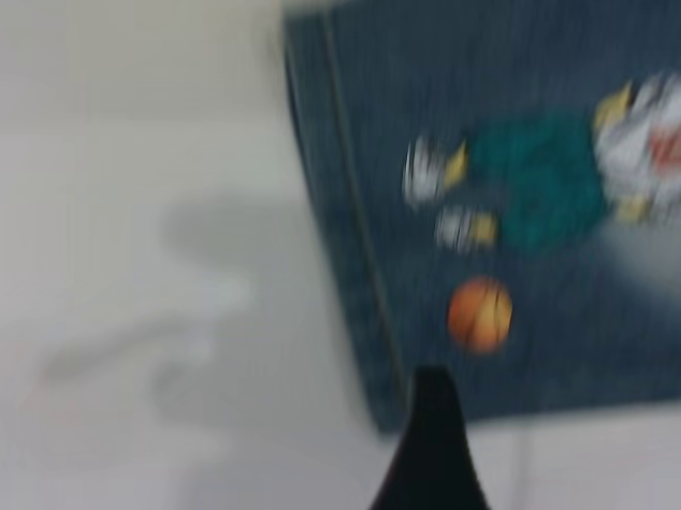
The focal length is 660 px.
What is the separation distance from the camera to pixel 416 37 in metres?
0.28

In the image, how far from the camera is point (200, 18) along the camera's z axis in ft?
0.91

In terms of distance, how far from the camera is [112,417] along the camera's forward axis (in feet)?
0.86

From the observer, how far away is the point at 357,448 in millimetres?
270

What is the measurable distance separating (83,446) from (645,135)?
26.4 cm

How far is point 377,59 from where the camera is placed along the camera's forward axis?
0.900 ft

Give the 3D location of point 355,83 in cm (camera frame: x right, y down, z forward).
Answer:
(0.6, -7.1, 27.3)

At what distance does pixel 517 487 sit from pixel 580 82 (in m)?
0.17

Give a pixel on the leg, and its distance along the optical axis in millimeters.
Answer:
(513,190), 278 millimeters

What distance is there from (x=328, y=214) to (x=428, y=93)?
0.07 metres

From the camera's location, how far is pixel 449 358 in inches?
10.71

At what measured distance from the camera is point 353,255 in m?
0.27

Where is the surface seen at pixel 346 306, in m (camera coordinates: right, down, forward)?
(0.002, 0.021, 0.271)

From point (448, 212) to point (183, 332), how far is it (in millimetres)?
120

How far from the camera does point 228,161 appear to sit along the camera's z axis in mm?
273
